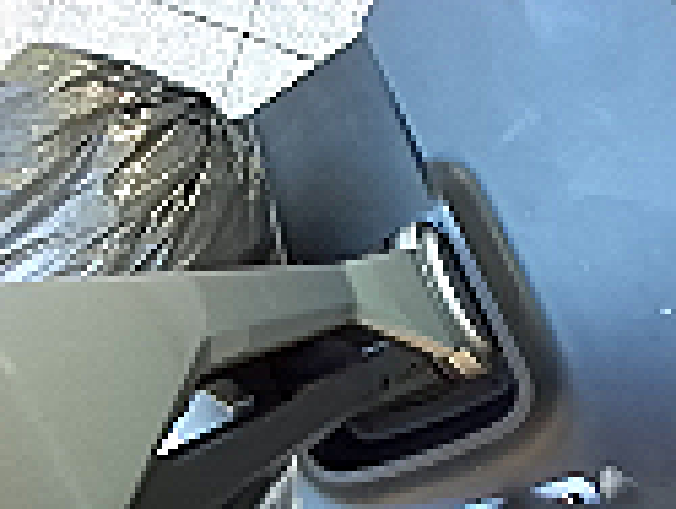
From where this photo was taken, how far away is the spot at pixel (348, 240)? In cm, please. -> Approximately 49.7 centimeters.
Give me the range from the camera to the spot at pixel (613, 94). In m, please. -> Its depth is about 0.375 meters.
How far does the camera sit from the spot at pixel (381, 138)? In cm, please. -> The spot at pixel (381, 138) sits about 49.9 centimeters away.
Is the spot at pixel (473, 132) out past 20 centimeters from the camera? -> Yes.
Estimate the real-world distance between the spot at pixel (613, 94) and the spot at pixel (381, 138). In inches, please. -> Roughly 8.5 inches in a straight line.
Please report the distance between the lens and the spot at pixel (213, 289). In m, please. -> I'd say 0.176 meters.
